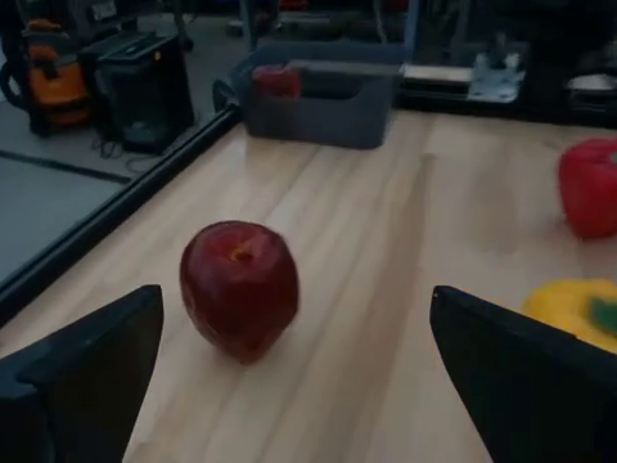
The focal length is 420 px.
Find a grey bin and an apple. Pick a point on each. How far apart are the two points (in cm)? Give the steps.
Grey bin: at (336, 116), depth ≈ 46.1 cm
Apple: at (239, 270), depth ≈ 22.3 cm
Difference in the image plane ≈ 17.6 cm
Depth difference = 46.1 − 22.3 = 23.8 cm
Straight-line distance = √(difference in the image plane² + depth difference²) = √(17.6² + 23.8²) = 29.6 cm
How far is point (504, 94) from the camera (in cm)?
51.2
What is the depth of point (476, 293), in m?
0.30
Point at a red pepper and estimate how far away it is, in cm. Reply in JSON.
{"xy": [616, 172], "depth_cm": 29.3}
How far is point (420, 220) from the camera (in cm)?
37.1
